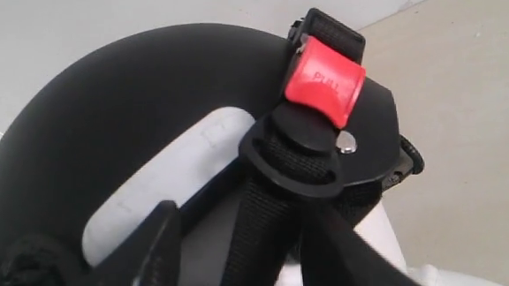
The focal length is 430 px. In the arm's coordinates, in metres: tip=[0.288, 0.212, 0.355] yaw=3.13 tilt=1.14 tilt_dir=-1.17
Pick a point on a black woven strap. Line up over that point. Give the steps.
Black woven strap: at (254, 265)
Going straight down, the gripper lands at: (242, 229)
Offset right in the image ≈ 0.004 m
Offset up in the image ≈ -0.010 m
Image right, in the arm's axes = (cos(yaw), sin(yaw)) = (cos(3.13), sin(3.13)) = (-1.000, 0.012)
Image up, in the arm's axes = (-sin(yaw), cos(yaw)) = (-0.012, -1.000)
Move = offset right · image right + offset up · image up = 0.004 · (-1.000, 0.012) + (-0.010) · (-0.012, -1.000) = (-0.004, 0.010) m
Target = tip + move = (0.288, 0.212) + (-0.004, 0.010) = (0.284, 0.222) m
Length of the move = √((-0.004)² + 0.010²) = 0.011 m
Lined up already (within 0.02 m)? 0.011 < 0.02, so yes
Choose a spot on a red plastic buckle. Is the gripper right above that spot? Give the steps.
Red plastic buckle: at (322, 85)
Going straight down, the gripper lands at: (242, 229)
Offset right in the image ≈ 0.025 m
Offset up in the image ≈ 0.044 m
Image right, in the arm's axes = (cos(yaw), sin(yaw)) = (cos(3.13), sin(3.13)) = (-1.000, 0.012)
Image up, in the arm's axes = (-sin(yaw), cos(yaw)) = (-0.012, -1.000)
Move = offset right · image right + offset up · image up = 0.025 · (-1.000, 0.012) + 0.044 · (-0.012, -1.000) = (-0.026, -0.044) m
Target = tip + move = (0.288, 0.212) + (-0.026, -0.044) = (0.262, 0.168) m
Length of the move = √((-0.026)² + (-0.044)²) = 0.051 m
Lined up (within 0.02 m)? 0.051 ≥ 0.02, so no
